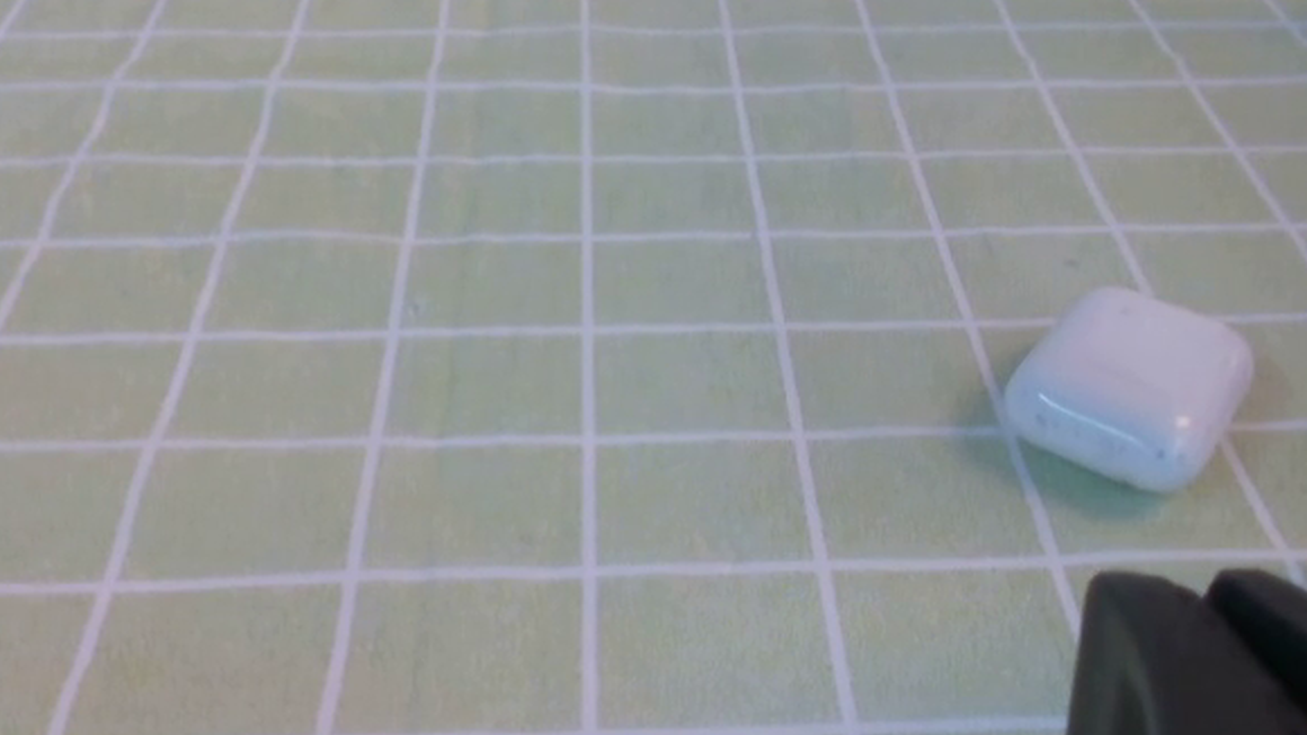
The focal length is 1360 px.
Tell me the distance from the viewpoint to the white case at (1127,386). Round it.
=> 29 centimeters from the camera.
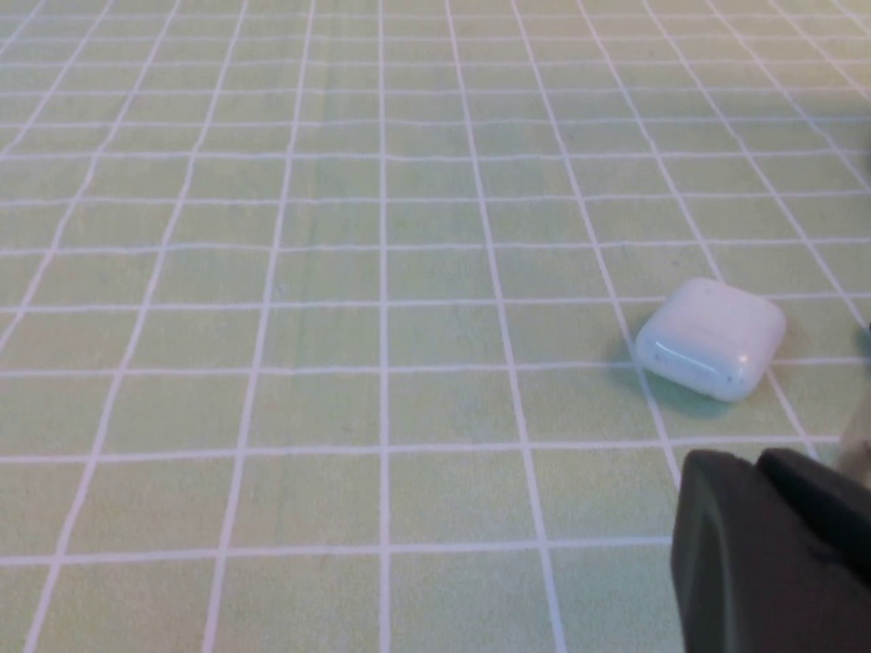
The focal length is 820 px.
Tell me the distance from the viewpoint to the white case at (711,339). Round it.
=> 29 centimeters from the camera.
